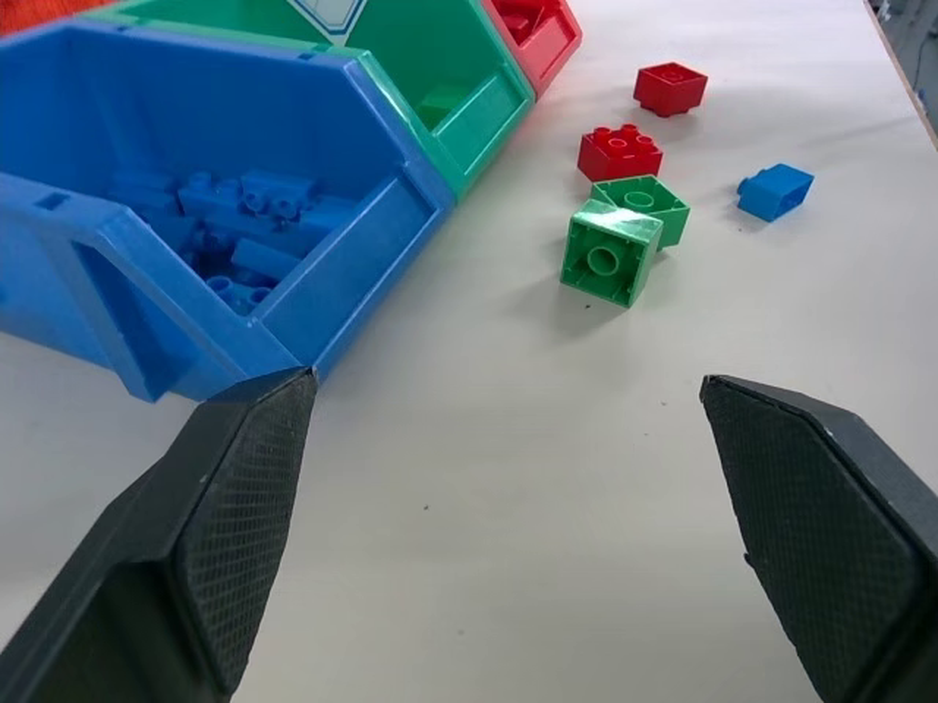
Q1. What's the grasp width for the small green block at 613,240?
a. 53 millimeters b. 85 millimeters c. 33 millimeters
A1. c

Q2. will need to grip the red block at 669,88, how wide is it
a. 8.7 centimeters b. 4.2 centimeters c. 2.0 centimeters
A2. b

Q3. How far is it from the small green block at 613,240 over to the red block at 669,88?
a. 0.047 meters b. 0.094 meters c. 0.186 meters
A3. c

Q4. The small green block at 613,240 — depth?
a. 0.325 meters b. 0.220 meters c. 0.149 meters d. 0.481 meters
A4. b

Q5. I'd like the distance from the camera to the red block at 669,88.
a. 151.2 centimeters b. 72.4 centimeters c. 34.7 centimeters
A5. c

